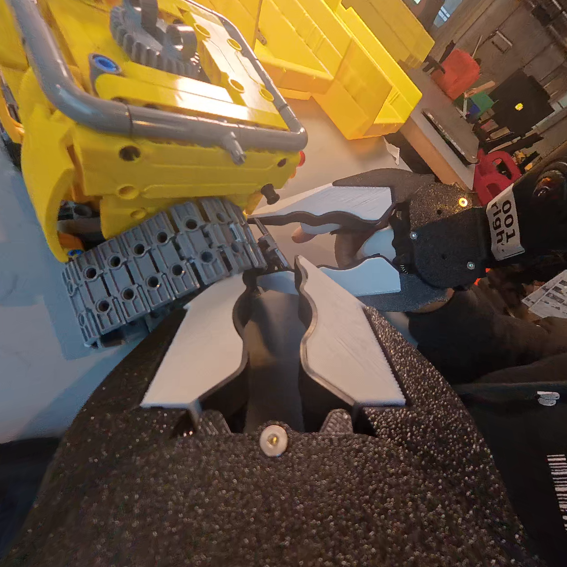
The spot at pixel (442, 35) lies at roughly 412.4cm from the camera.
The spot at pixel (171, 544) lies at roughly 3.9cm from the camera.
The spot at pixel (225, 383) lies at roughly 6.7cm from the camera.
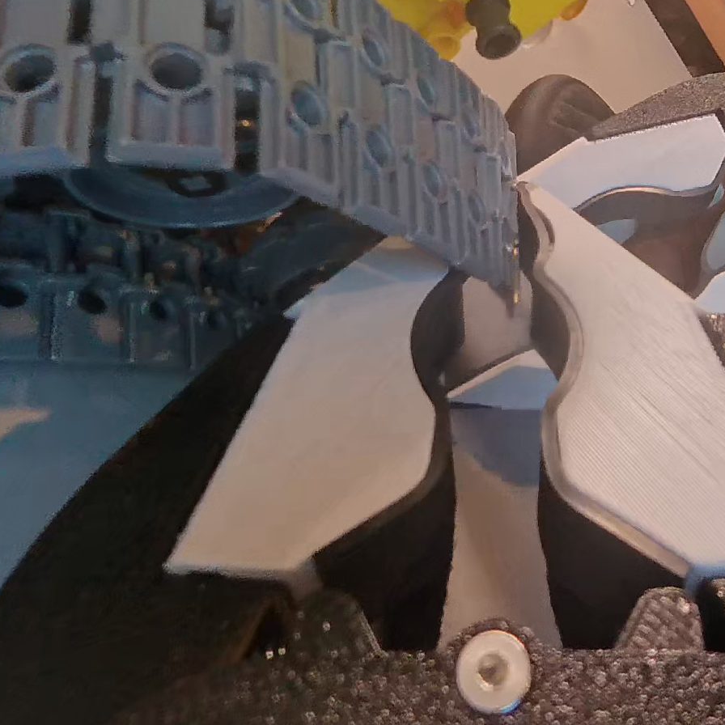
The spot at pixel (450, 2) lies at roughly 9.9cm from the camera.
The spot at pixel (8, 47) lies at roughly 6.9cm from the camera.
The spot at pixel (302, 575) lies at roughly 7.0cm from the camera.
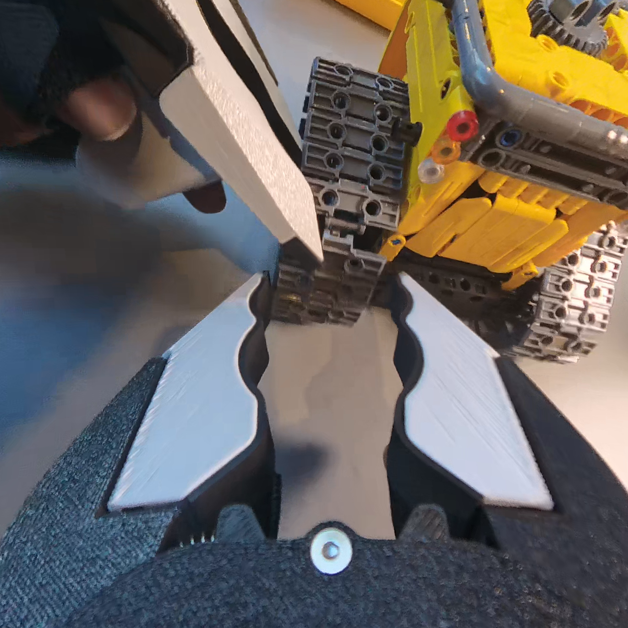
The spot at pixel (557, 336) lies at roughly 16.5cm from the camera.
The spot at pixel (106, 379) lies at roughly 15.0cm from the camera.
The spot at pixel (433, 150) lies at roughly 10.5cm from the camera.
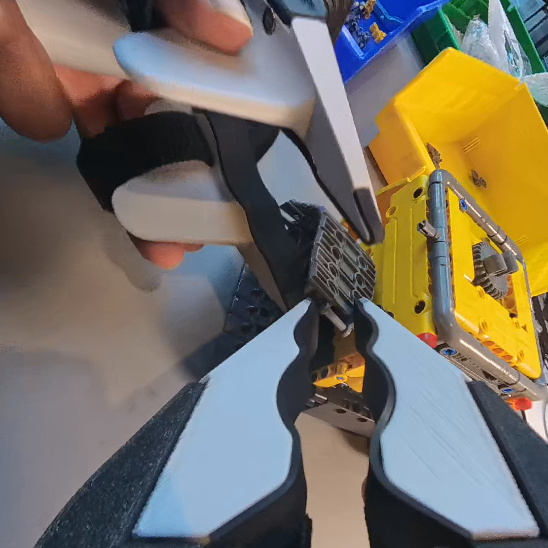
The spot at pixel (403, 218) lies at roughly 18.6cm from the camera.
The spot at pixel (48, 159) lies at roughly 21.1cm from the camera.
The spot at pixel (217, 105) lies at roughly 11.7cm from the camera.
